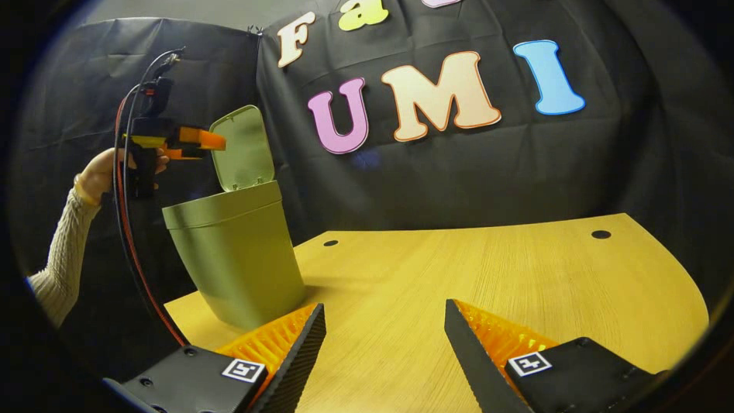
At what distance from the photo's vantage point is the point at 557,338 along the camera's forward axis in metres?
0.20

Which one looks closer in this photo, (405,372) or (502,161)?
(405,372)

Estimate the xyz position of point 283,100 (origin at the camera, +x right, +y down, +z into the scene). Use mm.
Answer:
(-398, -572, 1067)

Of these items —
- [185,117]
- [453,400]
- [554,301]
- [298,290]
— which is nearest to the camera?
[453,400]

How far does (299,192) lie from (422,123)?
64.7 cm

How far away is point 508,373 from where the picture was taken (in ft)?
0.19

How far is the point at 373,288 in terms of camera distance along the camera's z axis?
0.47m

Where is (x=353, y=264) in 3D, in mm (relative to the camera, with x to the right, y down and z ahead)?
(-33, 162, 615)

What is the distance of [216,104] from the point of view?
96.5 cm

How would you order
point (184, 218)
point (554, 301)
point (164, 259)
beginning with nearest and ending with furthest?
1. point (554, 301)
2. point (184, 218)
3. point (164, 259)

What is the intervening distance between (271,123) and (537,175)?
1.14 meters

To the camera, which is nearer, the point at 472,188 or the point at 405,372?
the point at 405,372

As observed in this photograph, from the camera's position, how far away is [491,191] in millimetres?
689

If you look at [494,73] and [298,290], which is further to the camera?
[494,73]

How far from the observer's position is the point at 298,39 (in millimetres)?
984

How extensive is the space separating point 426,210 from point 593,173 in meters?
0.56

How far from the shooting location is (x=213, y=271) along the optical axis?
0.34 metres

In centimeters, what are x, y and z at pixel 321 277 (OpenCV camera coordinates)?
(-10.8, 18.6, 57.0)

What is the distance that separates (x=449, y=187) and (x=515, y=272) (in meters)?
0.42

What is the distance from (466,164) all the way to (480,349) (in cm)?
70.9

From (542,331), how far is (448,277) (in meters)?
0.23

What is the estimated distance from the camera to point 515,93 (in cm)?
57.7

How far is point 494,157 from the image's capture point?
66.2 centimetres
